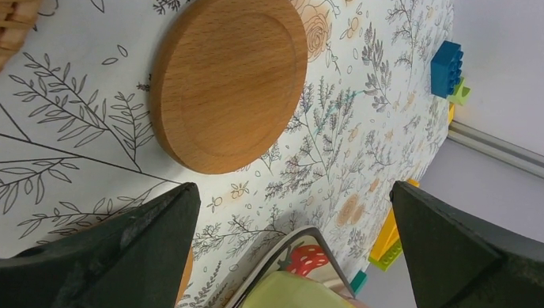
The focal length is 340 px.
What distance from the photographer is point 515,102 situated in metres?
0.445

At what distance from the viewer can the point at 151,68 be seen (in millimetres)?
130

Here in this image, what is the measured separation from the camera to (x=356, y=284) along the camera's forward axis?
51.6 cm

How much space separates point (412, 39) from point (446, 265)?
9.98 inches

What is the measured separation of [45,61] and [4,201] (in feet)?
0.154

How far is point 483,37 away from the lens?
377mm

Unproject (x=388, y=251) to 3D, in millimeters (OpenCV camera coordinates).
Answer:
(188, 157, 542)

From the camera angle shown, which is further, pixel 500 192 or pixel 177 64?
pixel 500 192

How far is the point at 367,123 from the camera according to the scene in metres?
0.300

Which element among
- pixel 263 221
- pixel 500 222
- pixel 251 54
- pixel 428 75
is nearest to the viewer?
pixel 251 54

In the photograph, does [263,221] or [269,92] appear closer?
[269,92]

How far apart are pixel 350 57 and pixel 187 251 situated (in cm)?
16.4

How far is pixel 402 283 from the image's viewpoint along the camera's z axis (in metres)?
0.554

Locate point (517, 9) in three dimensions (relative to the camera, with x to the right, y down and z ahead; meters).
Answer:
(0.246, -0.145, 0.320)

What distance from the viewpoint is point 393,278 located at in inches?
22.17

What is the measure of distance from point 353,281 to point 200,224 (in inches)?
15.68

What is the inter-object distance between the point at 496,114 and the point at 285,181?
1.417ft

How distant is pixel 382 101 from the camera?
0.305 meters

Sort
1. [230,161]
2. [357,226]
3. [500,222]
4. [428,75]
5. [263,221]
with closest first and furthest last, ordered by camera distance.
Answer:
[230,161] → [263,221] → [428,75] → [357,226] → [500,222]

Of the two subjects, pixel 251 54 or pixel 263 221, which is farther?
pixel 263 221

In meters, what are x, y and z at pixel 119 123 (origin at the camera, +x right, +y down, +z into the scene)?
(-0.056, -0.011, 0.130)

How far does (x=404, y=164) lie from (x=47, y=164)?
422 mm

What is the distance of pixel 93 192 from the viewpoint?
0.136 meters
